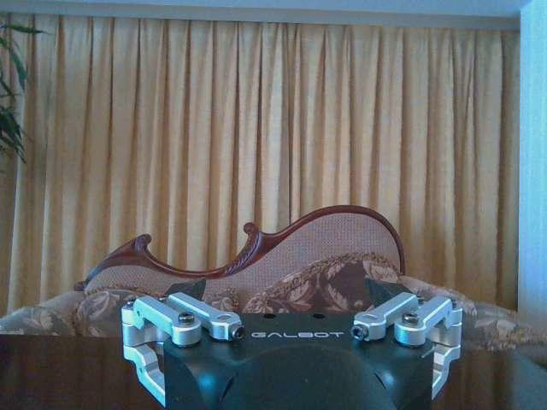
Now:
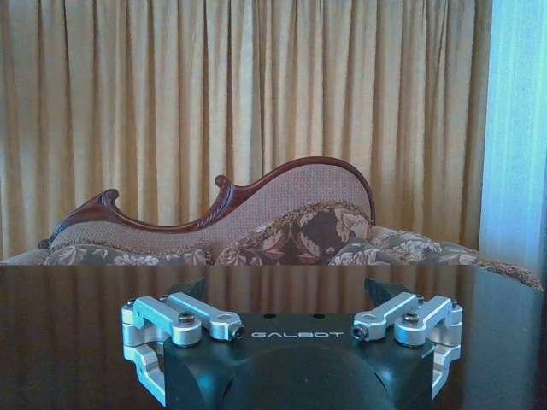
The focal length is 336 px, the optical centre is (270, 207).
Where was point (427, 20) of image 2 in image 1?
[454, 69]
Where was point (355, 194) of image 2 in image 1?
[383, 244]
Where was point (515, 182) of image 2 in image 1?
out of view
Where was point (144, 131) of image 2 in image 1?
[177, 177]
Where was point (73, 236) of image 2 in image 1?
[107, 280]
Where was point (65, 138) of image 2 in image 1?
[104, 182]
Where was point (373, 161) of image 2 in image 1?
[402, 208]
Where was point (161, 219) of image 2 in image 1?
[190, 264]
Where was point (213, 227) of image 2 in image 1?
[240, 274]
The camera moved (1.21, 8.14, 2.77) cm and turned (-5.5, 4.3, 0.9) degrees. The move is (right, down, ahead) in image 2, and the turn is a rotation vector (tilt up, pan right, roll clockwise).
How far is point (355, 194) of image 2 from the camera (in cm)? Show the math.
Match in image 1: (383, 244)
Lens distortion: small
With the camera's turn undone = (383, 244) rotated by (5.5, -4.3, -0.9) degrees = (355, 210)
Disparity in y = 210 - 194 = 16 px
Pixels from centre = 210 - 207 = 3 px
Depth = (focal length × move down - pixels from centre × move ahead) / disparity = (336 × 8.14 - 3 × 2.77) / 16 = (2735.04 - 8.31) / 16 = 2726.73 / 16 = 170.4 cm
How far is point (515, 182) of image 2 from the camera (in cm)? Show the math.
Match in image 1: out of view, so can't triangulate
Estimated depth ≈ 173.0 cm
